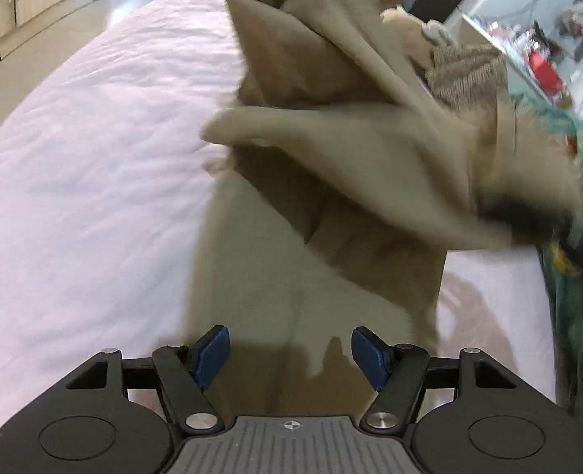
Camera-to-surface at (x=248, y=329) range? About 18.0 centimeters from the camera.
Is the surface at (x=107, y=343) more distant from the camera than 9 centimeters? yes
Tell me how far it is between the surface at (x=175, y=66) and the surface at (x=516, y=316). 51.6 centimeters
What's the z-distance of the surface at (x=88, y=191) from the camera? That's 18.7 centimeters.
Between the surface at (x=164, y=158) and the surface at (x=471, y=21), which is further from where the shot was taken? Farther: the surface at (x=471, y=21)
I'd like the distance from the camera to the surface at (x=516, y=316). 32.0 centimeters.
How far into the scene is the surface at (x=175, y=66), counting from the camera? Estimated at 27.9 centimeters.
